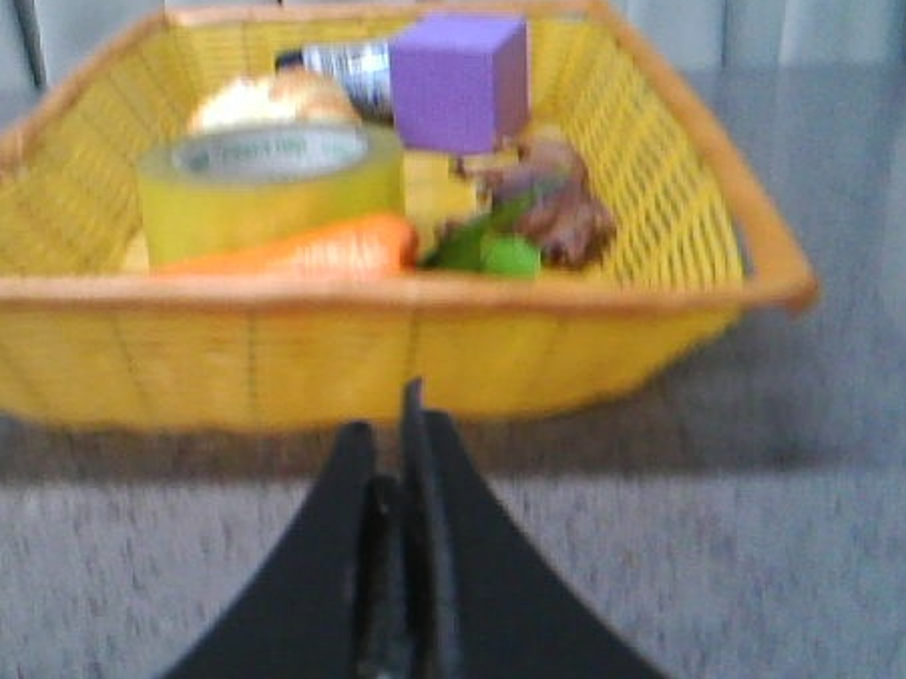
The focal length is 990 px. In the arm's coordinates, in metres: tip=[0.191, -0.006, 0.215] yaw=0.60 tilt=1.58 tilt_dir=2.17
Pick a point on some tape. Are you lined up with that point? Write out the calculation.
Tape: at (252, 185)
Where the gripper would land, going straight down: below the picture
Gap right in the picture ~ -0.055 m
Gap up in the picture ~ 0.251 m
Picture right, in the arm's axes = (cos(yaw), sin(yaw)) = (cos(0.60), sin(0.60)) = (0.825, 0.565)
Picture up, in the arm's axes = (-sin(yaw), cos(yaw)) = (-0.565, 0.825)
Move = gap right * picture right + gap up * picture up = -0.055 * (0.825, 0.565) + 0.251 * (-0.565, 0.825) = (-0.187, 0.176) m
Goal = tip + move = (0.191, -0.006) + (-0.187, 0.176) = (0.004, 0.170) m
Length of the move = sqrt((-0.187)**2 + 0.176**2) = 0.257 m
Lined up (within 0.02 m)? 0.257 >= 0.02, so no
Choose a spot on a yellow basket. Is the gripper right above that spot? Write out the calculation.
Yellow basket: at (73, 358)
Where the gripper would land, going straight down: below the picture
Gap right in the picture ~ -0.100 m
Gap up in the picture ~ 0.167 m
Picture right, in the arm's axes = (cos(yaw), sin(yaw)) = (cos(0.60), sin(0.60)) = (0.825, 0.565)
Picture up, in the arm's axes = (-sin(yaw), cos(yaw)) = (-0.565, 0.825)
Move = gap right * picture right + gap up * picture up = -0.100 * (0.825, 0.565) + 0.167 * (-0.565, 0.825) = (-0.177, 0.081) m
Goal = tip + move = (0.191, -0.006) + (-0.177, 0.081) = (0.014, 0.075) m
Length of the move = sqrt((-0.177)**2 + 0.081**2) = 0.195 m
Lined up (within 0.02 m)? 0.195 >= 0.02, so no
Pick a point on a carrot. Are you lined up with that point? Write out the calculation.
Carrot: at (372, 246)
Where the gripper would land, going straight down: below the picture
Gap right in the picture ~ -0.012 m
Gap up in the picture ~ 0.219 m
Picture right, in the arm's axes = (cos(yaw), sin(yaw)) = (cos(0.60), sin(0.60)) = (0.825, 0.565)
Picture up, in the arm's axes = (-sin(yaw), cos(yaw)) = (-0.565, 0.825)
Move = gap right * picture right + gap up * picture up = -0.012 * (0.825, 0.565) + 0.219 * (-0.565, 0.825) = (-0.134, 0.174) m
Goal = tip + move = (0.191, -0.006) + (-0.134, 0.174) = (0.057, 0.168) m
Length of the move = sqrt((-0.134)**2 + 0.174**2) = 0.220 m
Lined up (within 0.02 m)? 0.220 >= 0.02, so no
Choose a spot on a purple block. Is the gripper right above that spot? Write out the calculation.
Purple block: at (457, 67)
Where the gripper would land, going straight down: below the picture
Gap right in the picture ~ 0.032 m
Gap up in the picture ~ 0.418 m
Picture right, in the arm's axes = (cos(yaw), sin(yaw)) = (cos(0.60), sin(0.60)) = (0.825, 0.565)
Picture up, in the arm's axes = (-sin(yaw), cos(yaw)) = (-0.565, 0.825)
Move = gap right * picture right + gap up * picture up = 0.032 * (0.825, 0.565) + 0.418 * (-0.565, 0.825) = (-0.210, 0.363) m
Goal = tip + move = (0.191, -0.006) + (-0.210, 0.363) = (-0.019, 0.357) m
Length of the move = sqrt((-0.210)**2 + 0.363**2) = 0.419 m
Lined up (within 0.02 m)? 0.419 >= 0.02, so no
